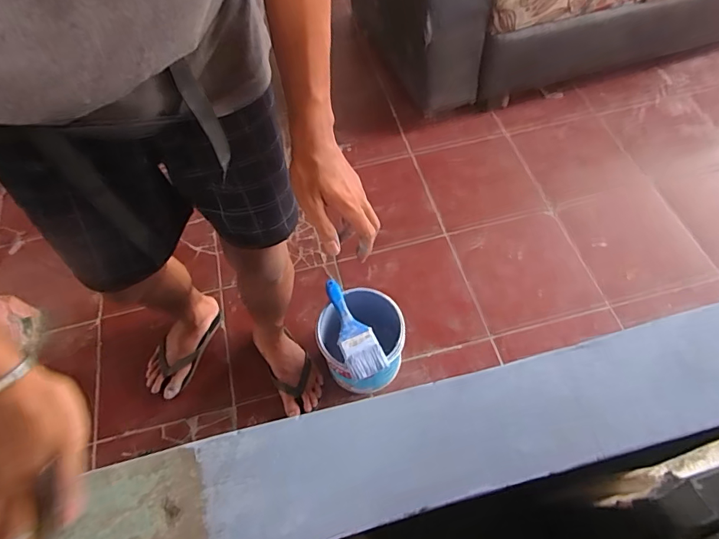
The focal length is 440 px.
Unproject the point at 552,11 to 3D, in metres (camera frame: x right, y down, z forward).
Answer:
(0.555, -0.742, 1.262)

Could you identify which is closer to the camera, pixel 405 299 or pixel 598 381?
pixel 598 381

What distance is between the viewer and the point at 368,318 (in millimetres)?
924

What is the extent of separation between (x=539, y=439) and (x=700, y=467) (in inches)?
4.45

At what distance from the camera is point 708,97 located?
1.569m

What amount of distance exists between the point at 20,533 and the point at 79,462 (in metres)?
0.060

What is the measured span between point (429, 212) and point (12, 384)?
1.124 m

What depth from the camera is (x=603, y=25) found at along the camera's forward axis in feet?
4.676

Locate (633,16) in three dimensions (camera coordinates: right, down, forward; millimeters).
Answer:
(892, -827, 1433)

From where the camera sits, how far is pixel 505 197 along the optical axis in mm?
1354

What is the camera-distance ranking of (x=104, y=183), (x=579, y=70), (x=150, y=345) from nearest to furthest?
(x=104, y=183), (x=150, y=345), (x=579, y=70)

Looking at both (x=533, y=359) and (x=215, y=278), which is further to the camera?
(x=215, y=278)

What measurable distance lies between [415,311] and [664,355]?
0.757 meters

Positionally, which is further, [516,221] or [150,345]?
[516,221]

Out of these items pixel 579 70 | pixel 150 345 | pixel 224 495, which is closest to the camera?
pixel 224 495

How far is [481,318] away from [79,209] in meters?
0.918

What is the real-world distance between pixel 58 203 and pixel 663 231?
4.720 ft

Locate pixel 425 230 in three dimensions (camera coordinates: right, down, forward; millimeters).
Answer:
(195, -115, 1293)

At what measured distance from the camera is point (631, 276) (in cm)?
117.4

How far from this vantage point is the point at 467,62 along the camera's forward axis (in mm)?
1318

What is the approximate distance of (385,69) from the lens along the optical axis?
5.210ft

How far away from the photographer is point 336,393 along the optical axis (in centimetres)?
104.7

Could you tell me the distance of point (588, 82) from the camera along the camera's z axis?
1.596 m
